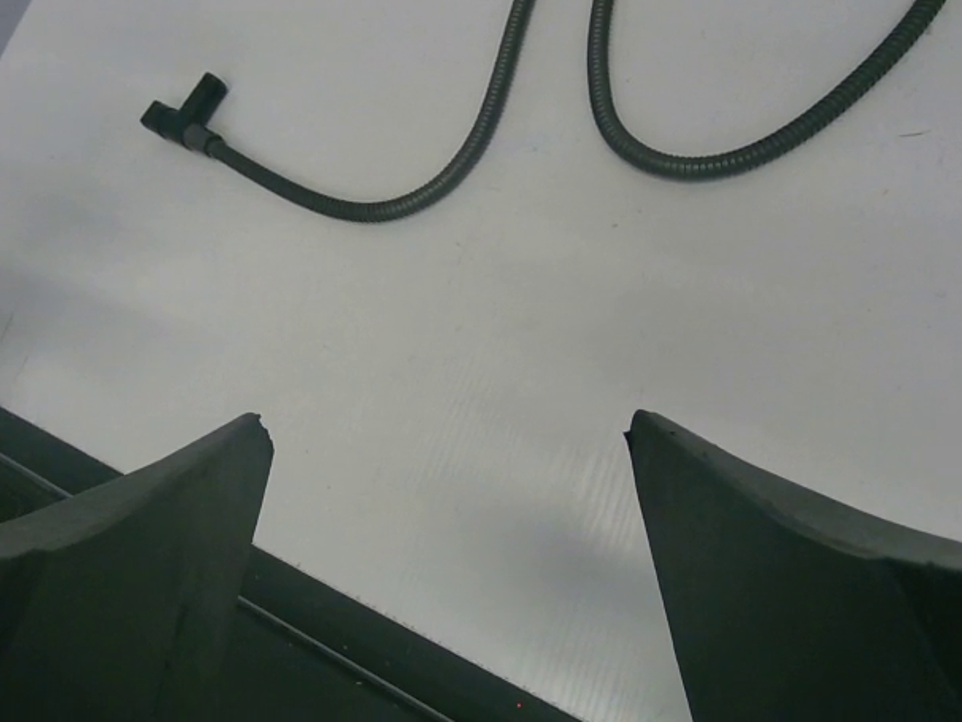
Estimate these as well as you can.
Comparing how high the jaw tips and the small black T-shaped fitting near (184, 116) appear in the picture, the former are lower.
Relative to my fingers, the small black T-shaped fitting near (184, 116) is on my left.
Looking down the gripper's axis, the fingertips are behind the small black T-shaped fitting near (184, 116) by 37.1 centimetres.
